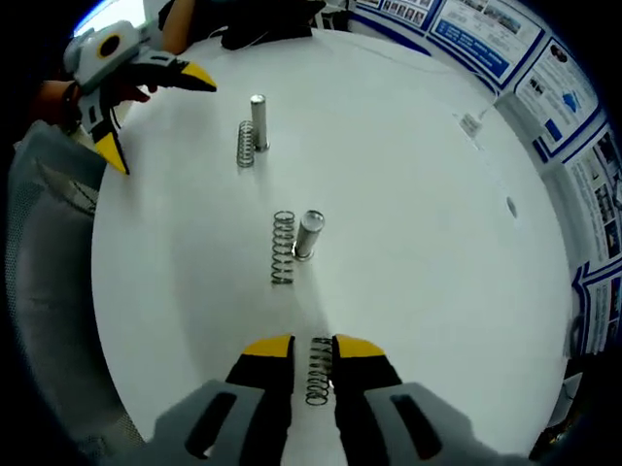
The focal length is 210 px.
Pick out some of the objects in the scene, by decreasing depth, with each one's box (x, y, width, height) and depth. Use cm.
1. white power socket: [459, 114, 23, 25], 24.4 cm
2. silver metal pin: [251, 94, 18, 57], 12.4 cm
3. silver metal pin: [294, 210, 31, 51], 9.7 cm

